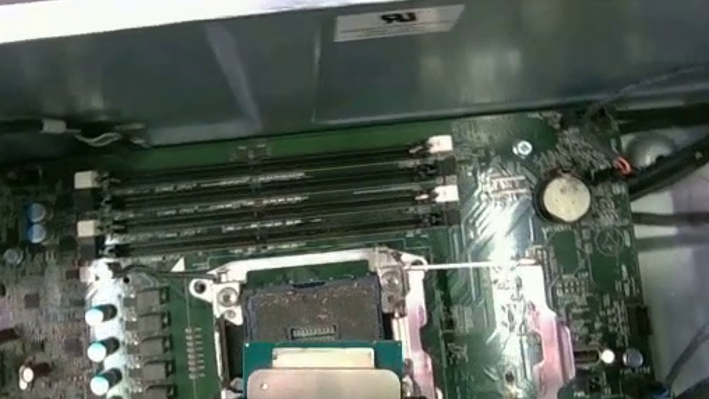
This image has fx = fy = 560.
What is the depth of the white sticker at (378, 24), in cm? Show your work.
Real size: about 3.0 cm
Edge pixels: (335, 28), (458, 17)
Size in pixels = sqrt((458 - 335)^2 + (28 - 17)^2) = 123 px
Depth = focal length * real size / size in pixels = 560 * 3.0 / 123 = 13.7 cm
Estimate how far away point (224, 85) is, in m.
0.17
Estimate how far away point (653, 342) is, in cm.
24.8
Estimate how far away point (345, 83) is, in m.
0.18
